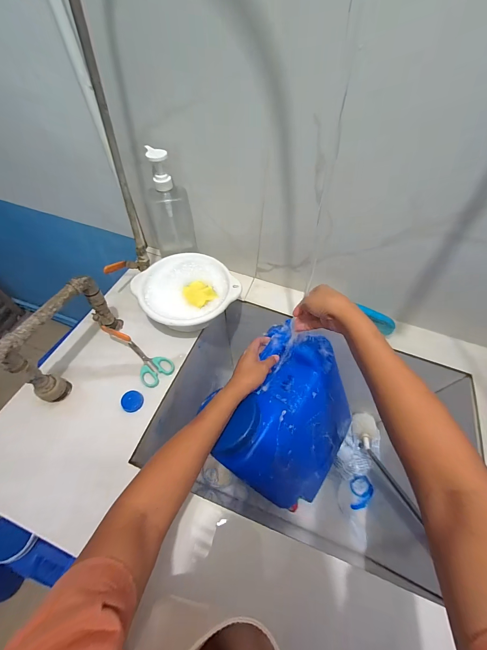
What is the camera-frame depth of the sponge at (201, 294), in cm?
57.7
